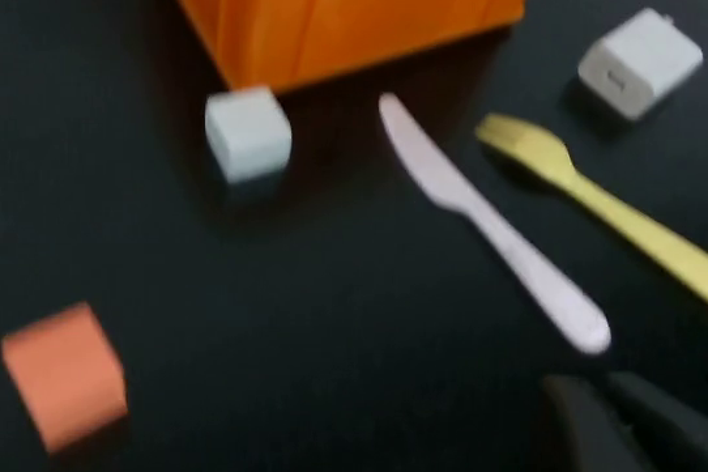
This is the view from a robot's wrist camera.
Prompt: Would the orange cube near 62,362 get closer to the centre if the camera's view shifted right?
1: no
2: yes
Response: 1

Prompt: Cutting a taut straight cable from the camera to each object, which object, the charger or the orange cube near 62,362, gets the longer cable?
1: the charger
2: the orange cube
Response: 1

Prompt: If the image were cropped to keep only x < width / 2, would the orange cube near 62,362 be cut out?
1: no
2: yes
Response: 1

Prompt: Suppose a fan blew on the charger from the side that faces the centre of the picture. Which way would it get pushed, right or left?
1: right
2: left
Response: 1

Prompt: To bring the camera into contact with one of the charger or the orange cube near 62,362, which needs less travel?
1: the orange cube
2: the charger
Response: 1

